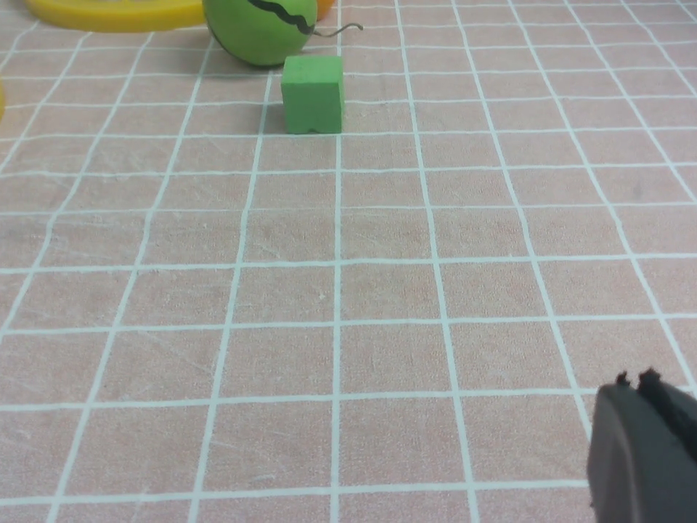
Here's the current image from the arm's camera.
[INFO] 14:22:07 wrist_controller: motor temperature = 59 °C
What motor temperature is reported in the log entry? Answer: 59 °C
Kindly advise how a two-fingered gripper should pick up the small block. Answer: Grasp it gently by opposite sides.
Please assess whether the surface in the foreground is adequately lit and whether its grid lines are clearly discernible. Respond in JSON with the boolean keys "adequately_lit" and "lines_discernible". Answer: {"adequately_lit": true, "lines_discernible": true}
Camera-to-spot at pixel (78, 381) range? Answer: Its depth is about 0.273 m.
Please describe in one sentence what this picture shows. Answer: The picture shows a pinkish surface with a pale grid pattern, on which a small green cube stands in front of a round green object with dark markings and a curly stem, with a yellow object partly visible behind and a dark gripper part at the lower right.
